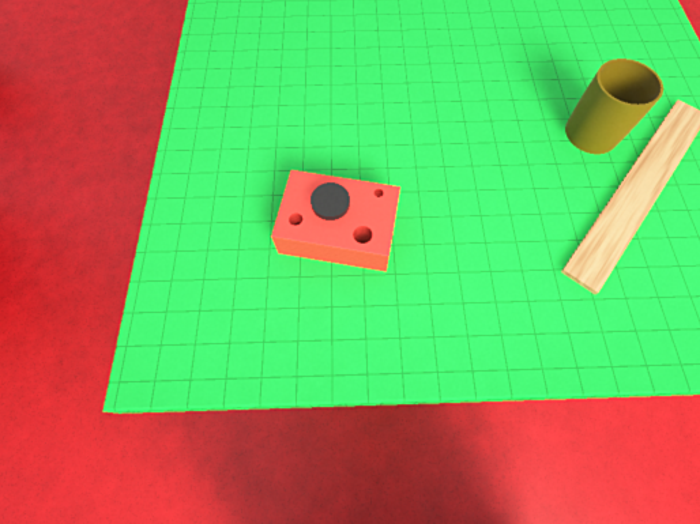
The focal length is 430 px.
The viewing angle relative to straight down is 22°.
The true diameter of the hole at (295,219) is 12 mm.
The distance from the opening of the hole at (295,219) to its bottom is 18 mm.
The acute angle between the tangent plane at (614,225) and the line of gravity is 90°.
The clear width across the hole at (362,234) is 17 mm.
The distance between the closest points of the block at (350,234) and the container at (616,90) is 197 mm.
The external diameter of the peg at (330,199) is 34 mm.
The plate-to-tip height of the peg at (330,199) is 7 mm.
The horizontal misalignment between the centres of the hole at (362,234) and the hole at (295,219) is 59 mm.
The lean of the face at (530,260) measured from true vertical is 90°.
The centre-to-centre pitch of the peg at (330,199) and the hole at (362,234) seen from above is 41 mm.
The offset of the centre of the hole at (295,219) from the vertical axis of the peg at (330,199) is 33 mm.
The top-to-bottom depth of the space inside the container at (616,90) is 64 mm.
